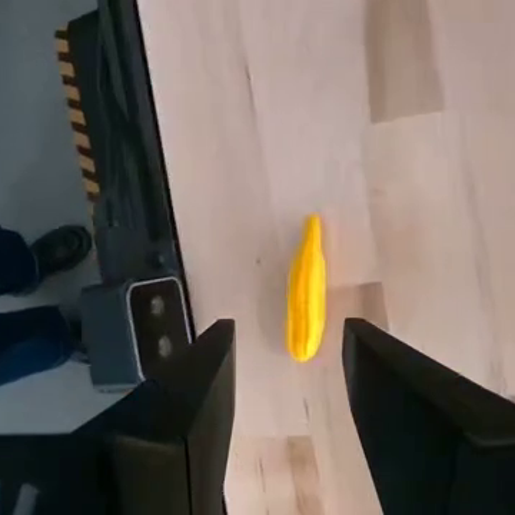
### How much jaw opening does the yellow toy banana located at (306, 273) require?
0.6 inches

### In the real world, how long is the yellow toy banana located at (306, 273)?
2.6 inches

